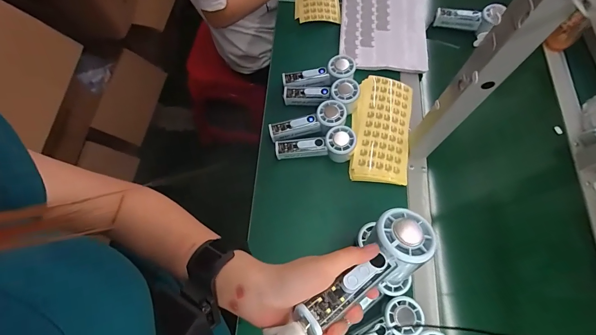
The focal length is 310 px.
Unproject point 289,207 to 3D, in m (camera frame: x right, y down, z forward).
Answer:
(-0.017, 0.079, 0.614)

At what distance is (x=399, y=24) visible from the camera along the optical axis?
0.74m

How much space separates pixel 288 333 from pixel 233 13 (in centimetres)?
70.0

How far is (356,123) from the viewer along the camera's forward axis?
2.101 ft

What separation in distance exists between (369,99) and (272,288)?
1.654ft

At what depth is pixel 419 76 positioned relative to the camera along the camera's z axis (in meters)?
0.71

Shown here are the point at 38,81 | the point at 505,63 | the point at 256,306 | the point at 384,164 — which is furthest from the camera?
the point at 38,81

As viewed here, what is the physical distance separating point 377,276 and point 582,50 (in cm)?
77.6

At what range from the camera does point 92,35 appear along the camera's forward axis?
3.550ft

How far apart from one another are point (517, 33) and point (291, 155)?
1.290 ft

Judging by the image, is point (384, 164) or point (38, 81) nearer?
point (384, 164)

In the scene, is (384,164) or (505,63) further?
(384,164)

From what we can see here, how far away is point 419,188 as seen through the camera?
0.62 m

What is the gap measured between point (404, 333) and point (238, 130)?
3.762 feet

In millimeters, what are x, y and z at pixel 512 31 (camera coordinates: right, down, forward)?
(225, -142, 324)

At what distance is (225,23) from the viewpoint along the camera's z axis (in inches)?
29.44

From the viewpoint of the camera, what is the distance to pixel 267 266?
0.27 m

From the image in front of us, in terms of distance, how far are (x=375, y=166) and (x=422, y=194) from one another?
11.8cm

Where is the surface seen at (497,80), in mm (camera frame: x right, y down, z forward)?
(254, -110, 392)

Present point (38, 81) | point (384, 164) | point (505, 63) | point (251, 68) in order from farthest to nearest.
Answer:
1. point (251, 68)
2. point (38, 81)
3. point (384, 164)
4. point (505, 63)

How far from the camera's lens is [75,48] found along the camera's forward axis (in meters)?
0.78

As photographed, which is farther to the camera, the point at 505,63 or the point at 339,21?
the point at 339,21

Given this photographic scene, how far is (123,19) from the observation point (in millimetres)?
1090
